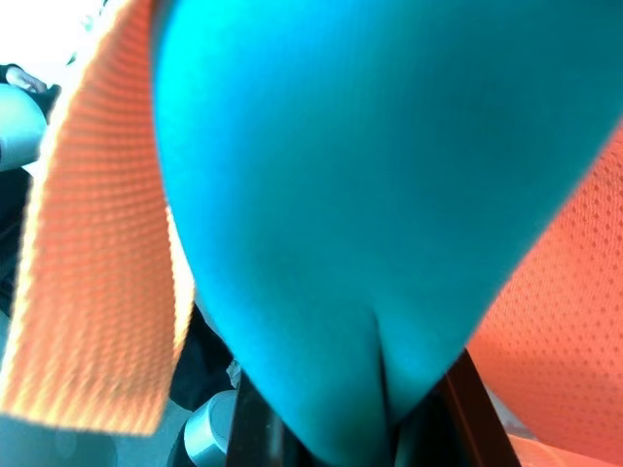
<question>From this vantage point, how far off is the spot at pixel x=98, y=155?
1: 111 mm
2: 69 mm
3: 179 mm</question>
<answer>2</answer>
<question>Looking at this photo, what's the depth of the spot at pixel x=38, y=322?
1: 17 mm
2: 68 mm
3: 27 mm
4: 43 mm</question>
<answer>2</answer>
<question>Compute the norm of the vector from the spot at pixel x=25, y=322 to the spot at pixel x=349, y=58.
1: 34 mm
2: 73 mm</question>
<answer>2</answer>
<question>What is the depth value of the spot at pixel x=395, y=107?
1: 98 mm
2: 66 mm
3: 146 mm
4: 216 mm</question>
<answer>2</answer>
